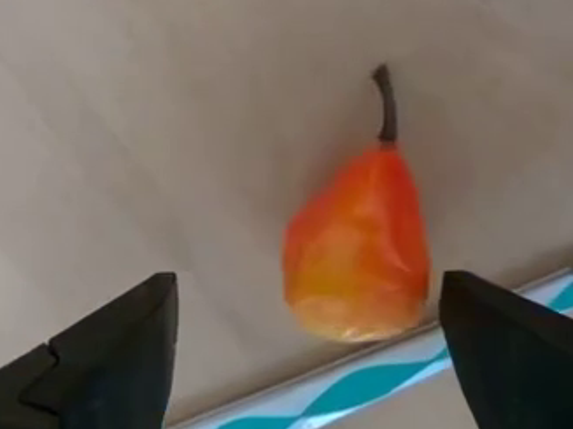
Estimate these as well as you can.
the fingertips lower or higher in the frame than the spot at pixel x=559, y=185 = lower
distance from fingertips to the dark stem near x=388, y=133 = 4 centimeters
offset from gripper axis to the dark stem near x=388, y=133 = right 2 centimeters and up 3 centimeters
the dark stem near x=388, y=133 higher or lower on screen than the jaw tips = higher
